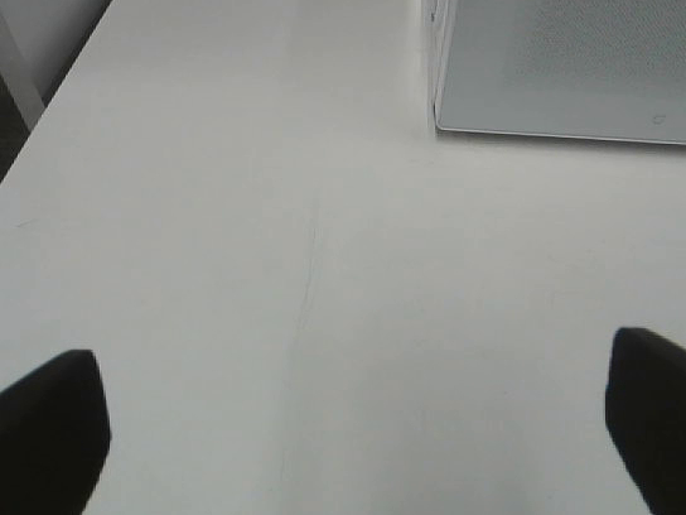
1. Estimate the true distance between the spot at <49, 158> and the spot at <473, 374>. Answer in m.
0.400
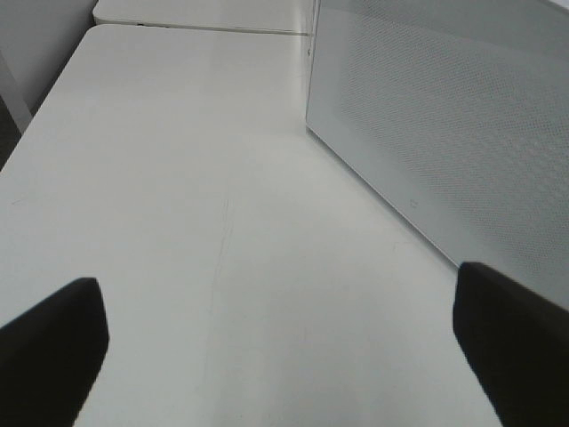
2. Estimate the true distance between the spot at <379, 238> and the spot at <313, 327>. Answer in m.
0.127
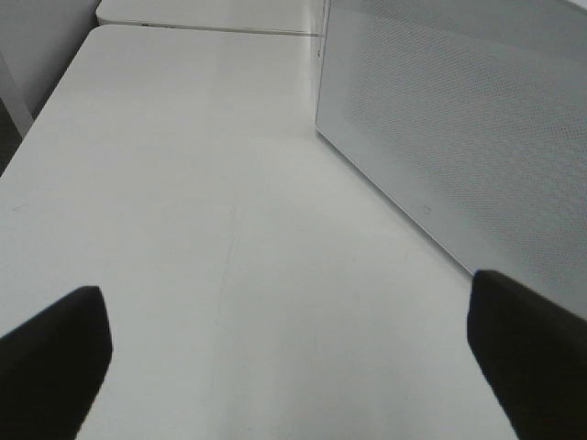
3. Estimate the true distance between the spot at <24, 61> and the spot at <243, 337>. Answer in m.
0.531
